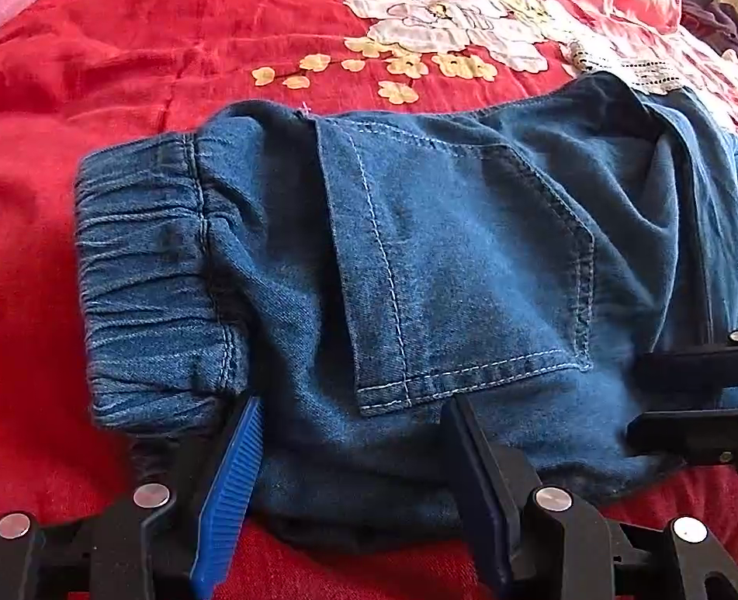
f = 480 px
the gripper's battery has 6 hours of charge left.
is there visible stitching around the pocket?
yes, there is
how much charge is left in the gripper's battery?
the gripper's battery has 6 hours of charge left.
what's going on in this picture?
a gripper with black and blue jaws is reaching toward a blue denim garment lying on a red cloth with floral decorations.
Based on this photo, what's the distance between the surface at x=93, y=428 and the surface at x=19, y=513? (Unit: centimeters)
6.4
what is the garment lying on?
a red floral cloth
